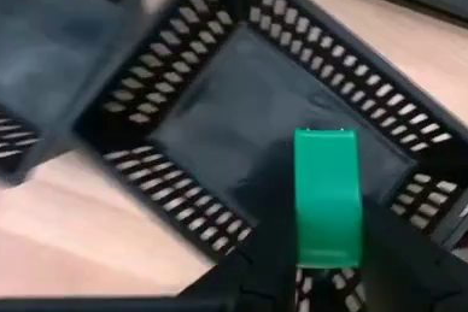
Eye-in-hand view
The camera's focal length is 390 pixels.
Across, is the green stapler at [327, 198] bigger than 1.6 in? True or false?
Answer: False
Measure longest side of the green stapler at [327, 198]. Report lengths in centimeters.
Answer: close to 3.7 cm
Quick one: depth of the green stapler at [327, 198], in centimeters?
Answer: Roughly 10.0 cm.
